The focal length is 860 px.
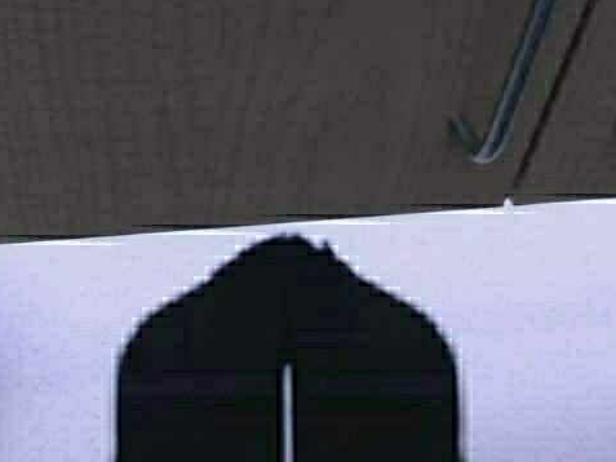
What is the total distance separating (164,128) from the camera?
29.0cm

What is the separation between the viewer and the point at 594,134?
348 millimetres

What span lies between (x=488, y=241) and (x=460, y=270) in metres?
0.05

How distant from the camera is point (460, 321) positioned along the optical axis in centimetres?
72.2

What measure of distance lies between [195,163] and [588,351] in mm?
511

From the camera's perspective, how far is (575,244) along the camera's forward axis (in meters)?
0.81

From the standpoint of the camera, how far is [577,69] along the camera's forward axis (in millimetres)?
324

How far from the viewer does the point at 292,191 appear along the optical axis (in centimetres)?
32.3

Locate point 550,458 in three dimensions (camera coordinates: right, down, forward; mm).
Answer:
(179, 168, 634)

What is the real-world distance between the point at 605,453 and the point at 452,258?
0.21 meters

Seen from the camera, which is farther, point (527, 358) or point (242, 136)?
point (527, 358)

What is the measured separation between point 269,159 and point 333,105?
31 millimetres

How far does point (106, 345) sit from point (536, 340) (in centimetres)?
35.1

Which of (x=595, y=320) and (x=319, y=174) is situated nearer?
(x=319, y=174)

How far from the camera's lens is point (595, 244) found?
0.82 metres

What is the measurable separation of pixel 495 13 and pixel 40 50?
152mm

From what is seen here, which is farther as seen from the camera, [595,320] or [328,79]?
[595,320]

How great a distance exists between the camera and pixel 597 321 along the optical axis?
0.74 metres

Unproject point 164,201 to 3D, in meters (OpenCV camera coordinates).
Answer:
(-0.052, -0.011, 0.311)

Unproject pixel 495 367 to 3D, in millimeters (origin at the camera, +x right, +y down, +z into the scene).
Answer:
(150, 110, 691)

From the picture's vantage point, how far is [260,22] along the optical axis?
0.898 feet
